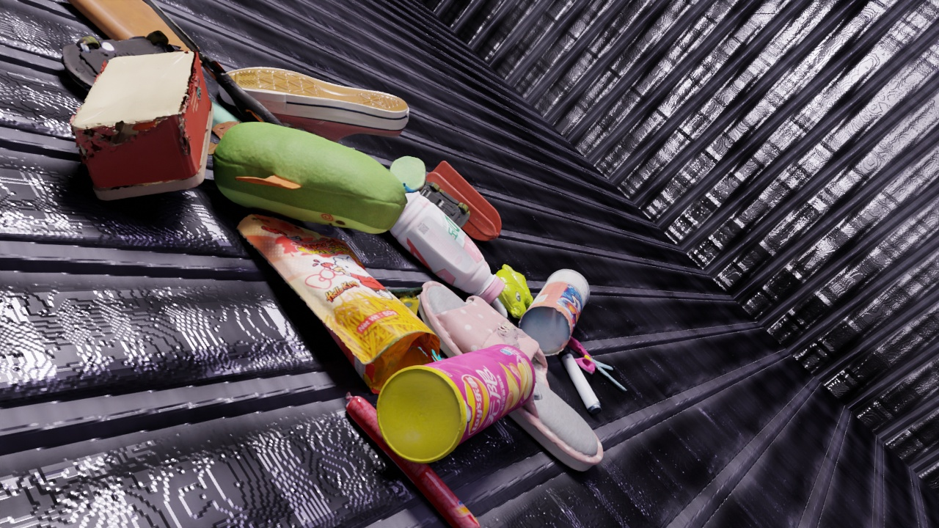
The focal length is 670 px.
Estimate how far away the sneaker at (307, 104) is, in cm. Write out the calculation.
Opposite edges: (227, 72), (409, 116)
True span across the line of sight: about 24.4 cm
Span in the image = sqrt((409 - 227)^2 + (116 - 72)^2) = 187 px
Depth = focal length * true span / span in the image = 670 * 24.4 / 187 = 87.4 cm
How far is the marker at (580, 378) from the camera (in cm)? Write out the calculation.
Opposite edges: (563, 351), (597, 413)
True span across the line of sight: about 9.4 cm
Span in the image = sqrt((597 - 563)^2 + (413 - 351)^2) = 71 px
Depth = focal length * true span / span in the image = 670 * 9.4 / 71 = 88.7 cm
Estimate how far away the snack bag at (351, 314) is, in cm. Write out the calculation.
Opposite edges: (250, 214), (387, 379)
True span across the line of sight: about 20.0 cm
Span in the image = sqrt((387 - 250)^2 + (379 - 214)^2) = 214 px
Depth = focal length * true span / span in the image = 670 * 20.0 / 214 = 62.6 cm
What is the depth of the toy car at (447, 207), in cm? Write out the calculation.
Opposite edges: (425, 183), (468, 220)
True span across the line of sight: about 8.4 cm
Span in the image = sqrt((468 - 425)^2 + (220 - 183)^2) = 57 px
Depth = focal length * true span / span in the image = 670 * 8.4 / 57 = 98.7 cm
